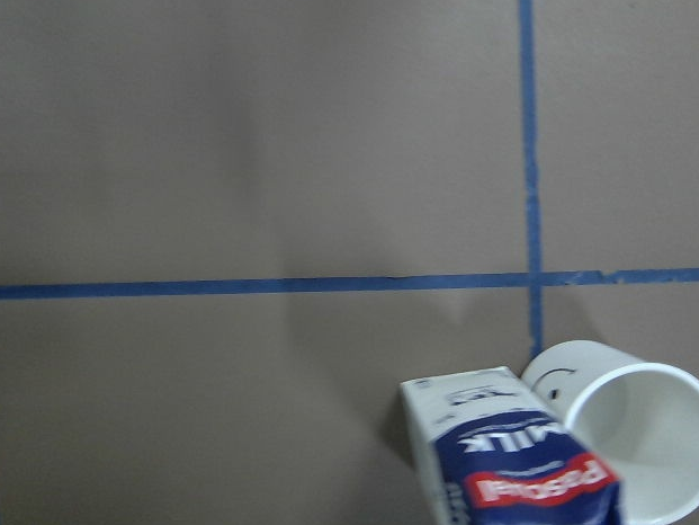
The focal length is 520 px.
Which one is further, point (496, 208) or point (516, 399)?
point (496, 208)

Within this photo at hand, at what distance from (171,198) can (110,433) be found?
172mm

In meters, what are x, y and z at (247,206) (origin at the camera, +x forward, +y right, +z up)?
(0.364, -0.071, 0.039)

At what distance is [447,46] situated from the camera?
0.361m

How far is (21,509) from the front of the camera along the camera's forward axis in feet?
1.225

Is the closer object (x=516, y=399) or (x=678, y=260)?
(x=516, y=399)

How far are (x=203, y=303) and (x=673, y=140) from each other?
351 mm

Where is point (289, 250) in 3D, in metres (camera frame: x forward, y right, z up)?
(0.367, -0.042, 0.008)

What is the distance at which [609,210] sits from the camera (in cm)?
37.1

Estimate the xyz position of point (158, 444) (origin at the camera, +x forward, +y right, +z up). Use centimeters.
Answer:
(37.2, -13.6, -12.9)

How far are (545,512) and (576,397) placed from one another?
9.4cm

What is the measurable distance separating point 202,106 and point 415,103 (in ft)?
0.483

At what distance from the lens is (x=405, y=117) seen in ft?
1.193

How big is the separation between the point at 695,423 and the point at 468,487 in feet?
0.566

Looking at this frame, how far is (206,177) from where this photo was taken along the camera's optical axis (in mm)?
363

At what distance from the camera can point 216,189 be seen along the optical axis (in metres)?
0.363

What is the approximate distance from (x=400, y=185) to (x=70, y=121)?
23.1cm

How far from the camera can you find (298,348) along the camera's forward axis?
37.1 cm

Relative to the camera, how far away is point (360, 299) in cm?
37.0

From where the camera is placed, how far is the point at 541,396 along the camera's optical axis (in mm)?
337

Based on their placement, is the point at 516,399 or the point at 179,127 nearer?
the point at 516,399
